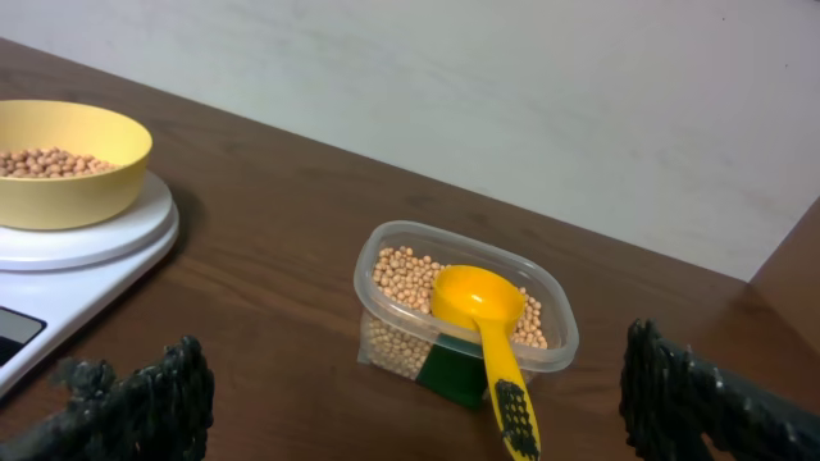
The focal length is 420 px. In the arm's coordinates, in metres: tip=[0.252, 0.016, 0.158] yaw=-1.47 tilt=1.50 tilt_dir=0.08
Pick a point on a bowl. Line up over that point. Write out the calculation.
Bowl: at (49, 204)
Going straight down, the gripper lands: below the picture
Error right in the picture ~ -0.195 m
Error up in the picture ~ 0.154 m
Picture right, in the arm's axes = (cos(yaw), sin(yaw)) = (cos(-1.47), sin(-1.47)) = (0.101, -0.995)
Picture up, in the arm's axes = (-sin(yaw), cos(yaw)) = (0.995, 0.101)
Move = error right * picture right + error up * picture up = -0.195 * (0.101, -0.995) + 0.154 * (0.995, 0.101) = (0.134, 0.210) m
Goal = tip + move = (0.252, 0.016) + (0.134, 0.210) = (0.386, 0.226) m
Distance to move = sqrt(0.134**2 + 0.210**2) = 0.249 m
Lined up to begin with (within 0.02 m)? 0.249 >= 0.02, so no
